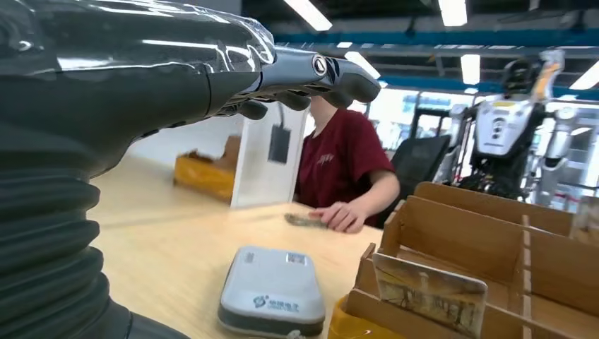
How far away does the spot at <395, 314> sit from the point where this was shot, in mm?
166 mm.
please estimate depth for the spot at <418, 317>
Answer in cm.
16.0 cm.
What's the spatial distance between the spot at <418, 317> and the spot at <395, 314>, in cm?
1.2 cm.
